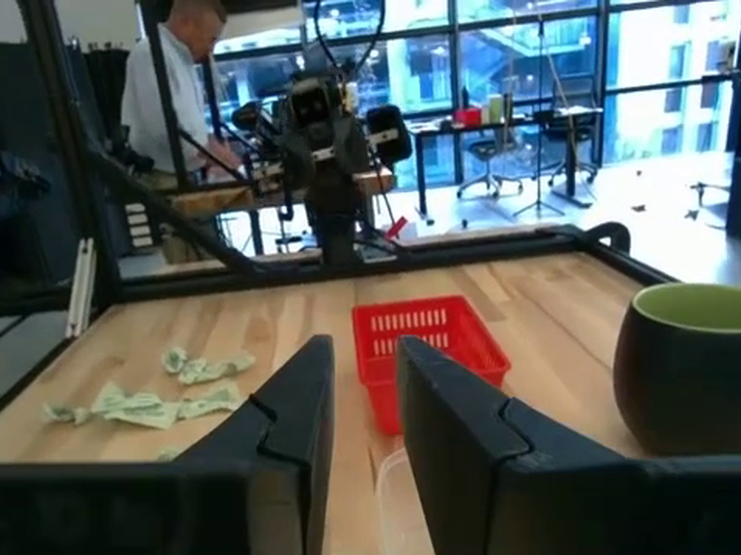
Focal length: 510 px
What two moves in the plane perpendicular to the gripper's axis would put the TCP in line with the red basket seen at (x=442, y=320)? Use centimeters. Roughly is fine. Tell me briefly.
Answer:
It's 10 centimeters to the right and 16 centimeters down.
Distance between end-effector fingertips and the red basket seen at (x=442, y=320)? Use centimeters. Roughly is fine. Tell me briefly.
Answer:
About 41 centimeters from the red basket seen at (x=442, y=320).
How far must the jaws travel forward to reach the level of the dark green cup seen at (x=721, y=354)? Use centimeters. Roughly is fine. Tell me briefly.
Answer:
The dark green cup seen at (x=721, y=354): 16 centimeters.
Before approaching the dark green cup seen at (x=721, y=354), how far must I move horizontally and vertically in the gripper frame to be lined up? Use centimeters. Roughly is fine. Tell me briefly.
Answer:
Move 21 centimeters to the right and 8 centimeters down.
